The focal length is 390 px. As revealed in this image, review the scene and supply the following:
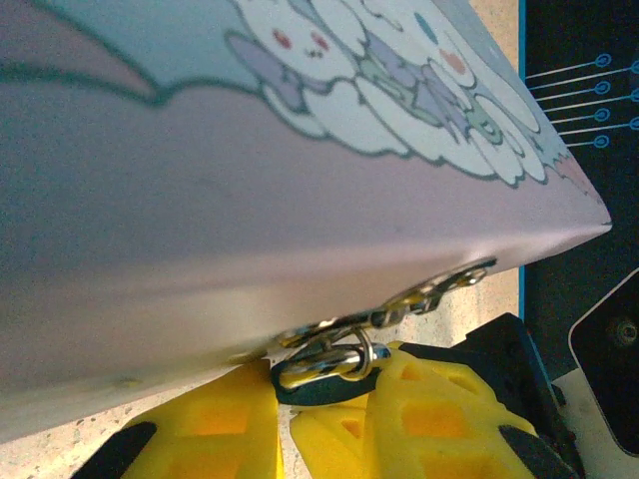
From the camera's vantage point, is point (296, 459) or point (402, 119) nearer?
point (402, 119)

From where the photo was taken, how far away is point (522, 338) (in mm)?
154

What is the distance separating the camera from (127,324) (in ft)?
0.124

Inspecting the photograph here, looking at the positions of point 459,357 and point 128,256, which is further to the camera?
point 459,357

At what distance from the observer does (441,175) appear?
0.210 feet

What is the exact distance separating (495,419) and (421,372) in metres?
0.020

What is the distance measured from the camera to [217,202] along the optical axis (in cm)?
3.7

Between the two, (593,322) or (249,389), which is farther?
(593,322)

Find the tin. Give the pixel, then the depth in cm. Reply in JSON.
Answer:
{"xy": [200, 180], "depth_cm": 3.6}

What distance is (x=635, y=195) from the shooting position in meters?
0.519

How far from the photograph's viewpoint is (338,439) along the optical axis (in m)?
0.109

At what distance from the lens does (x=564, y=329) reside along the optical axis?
1.910 feet

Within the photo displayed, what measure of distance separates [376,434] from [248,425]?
0.071 feet

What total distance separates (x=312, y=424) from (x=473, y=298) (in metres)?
0.359

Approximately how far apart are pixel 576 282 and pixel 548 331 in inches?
3.44

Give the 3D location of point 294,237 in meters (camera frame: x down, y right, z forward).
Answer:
(0.000, -0.003, 0.041)

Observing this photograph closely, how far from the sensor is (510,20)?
506 millimetres

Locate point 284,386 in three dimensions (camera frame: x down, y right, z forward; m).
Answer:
(0.029, -0.007, 0.077)

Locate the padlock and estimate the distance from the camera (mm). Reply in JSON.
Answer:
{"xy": [318, 368], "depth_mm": 74}
